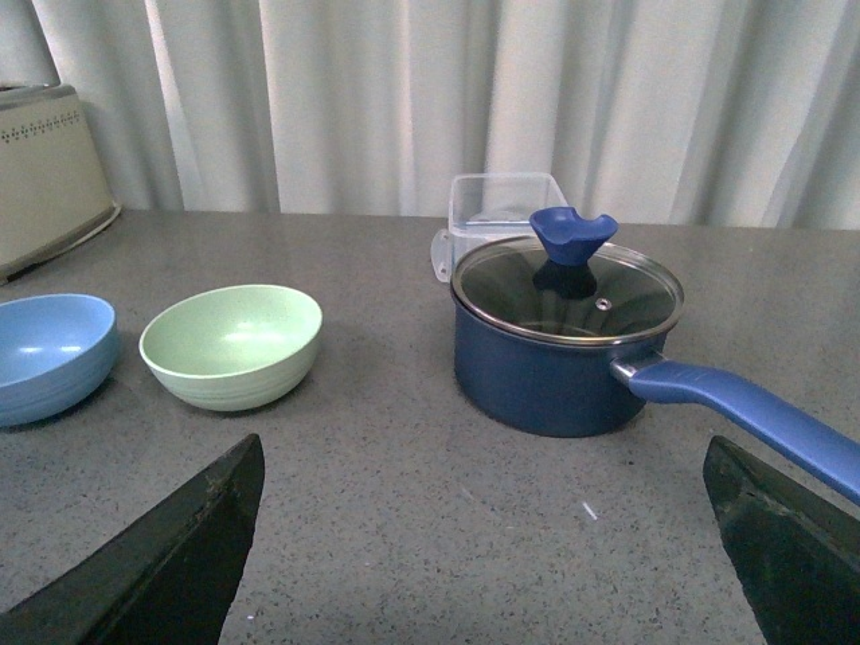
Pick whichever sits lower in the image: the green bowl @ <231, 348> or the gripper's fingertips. the gripper's fingertips
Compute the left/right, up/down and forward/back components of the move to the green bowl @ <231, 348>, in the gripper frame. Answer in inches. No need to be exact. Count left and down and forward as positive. (7, 7, 12)
